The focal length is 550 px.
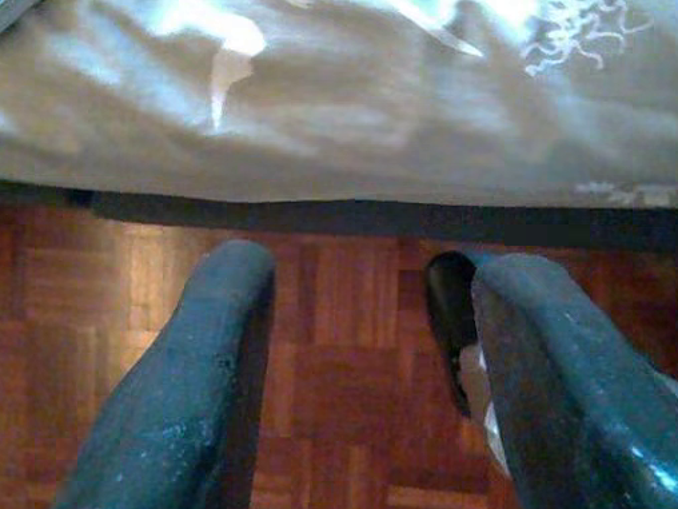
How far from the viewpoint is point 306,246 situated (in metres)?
0.691

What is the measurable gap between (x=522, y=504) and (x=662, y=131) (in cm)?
21.1

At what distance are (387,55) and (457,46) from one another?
0.029 metres

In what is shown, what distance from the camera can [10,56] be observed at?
249 mm

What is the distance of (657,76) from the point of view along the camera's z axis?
0.219 meters

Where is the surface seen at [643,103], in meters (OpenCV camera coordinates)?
(0.129, -0.064, 0.226)

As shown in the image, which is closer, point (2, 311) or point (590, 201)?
point (590, 201)

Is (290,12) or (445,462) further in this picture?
(445,462)

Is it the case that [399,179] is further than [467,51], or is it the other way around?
[399,179]

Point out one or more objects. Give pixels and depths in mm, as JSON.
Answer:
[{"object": "grey bedsheet", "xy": [347, 74], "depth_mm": 236}]

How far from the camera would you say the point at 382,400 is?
698 millimetres

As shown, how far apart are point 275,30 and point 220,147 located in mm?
64

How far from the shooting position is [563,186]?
265mm

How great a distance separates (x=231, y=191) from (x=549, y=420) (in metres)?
0.286

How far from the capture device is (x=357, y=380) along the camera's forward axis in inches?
27.56

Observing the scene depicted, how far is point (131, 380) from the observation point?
0.064 m

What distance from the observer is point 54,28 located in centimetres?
24.4

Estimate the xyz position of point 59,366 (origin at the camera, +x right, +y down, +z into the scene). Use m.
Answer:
(-0.394, 0.158, 0.748)
